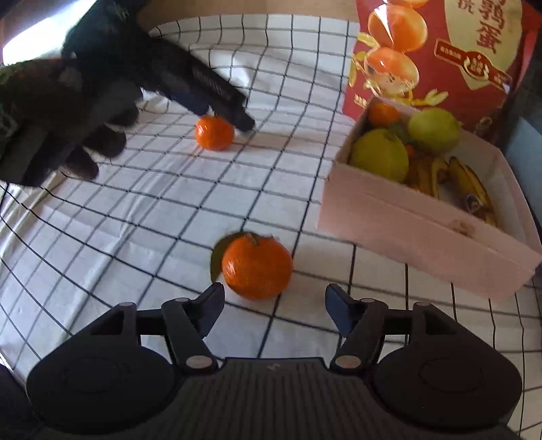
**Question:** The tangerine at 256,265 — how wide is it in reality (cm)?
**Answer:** about 4.3 cm

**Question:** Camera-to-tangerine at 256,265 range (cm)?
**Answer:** about 14.7 cm

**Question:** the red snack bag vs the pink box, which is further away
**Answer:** the red snack bag

